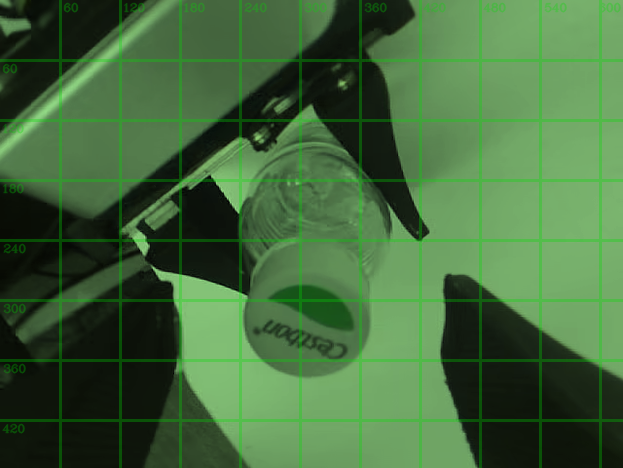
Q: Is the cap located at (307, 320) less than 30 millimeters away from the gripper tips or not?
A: yes
